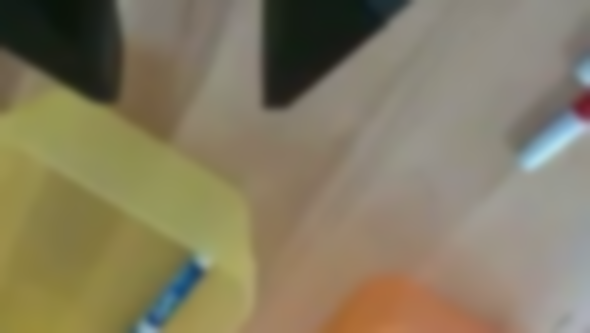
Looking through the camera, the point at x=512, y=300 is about 0.335m away.
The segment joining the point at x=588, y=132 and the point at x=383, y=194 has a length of 0.088m.
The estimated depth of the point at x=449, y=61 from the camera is 0.278m.
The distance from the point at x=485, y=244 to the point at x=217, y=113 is 0.138m.
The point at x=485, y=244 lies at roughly 0.320m from the camera.
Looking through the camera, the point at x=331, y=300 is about 0.342m away.
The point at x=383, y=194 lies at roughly 0.310m from the camera.
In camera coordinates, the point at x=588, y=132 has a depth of 0.289m.
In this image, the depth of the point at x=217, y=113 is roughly 0.295m.
